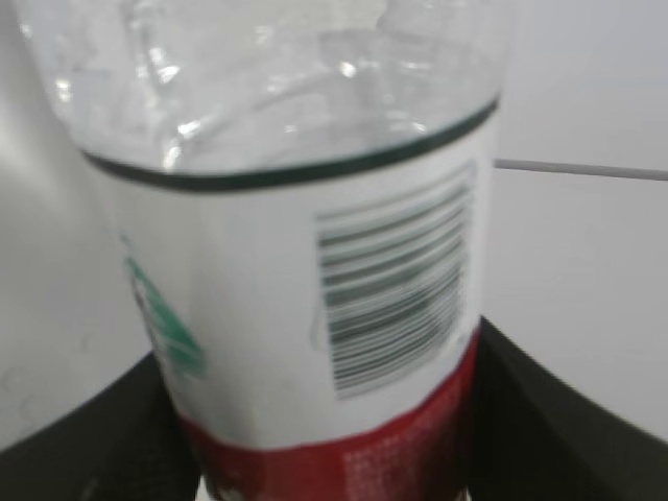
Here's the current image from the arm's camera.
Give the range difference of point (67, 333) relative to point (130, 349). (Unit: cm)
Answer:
-3.2 centimeters
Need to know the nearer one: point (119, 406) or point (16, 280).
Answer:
Point (119, 406)
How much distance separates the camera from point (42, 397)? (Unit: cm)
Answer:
18.1 centimeters
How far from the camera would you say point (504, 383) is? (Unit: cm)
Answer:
8.5 centimeters
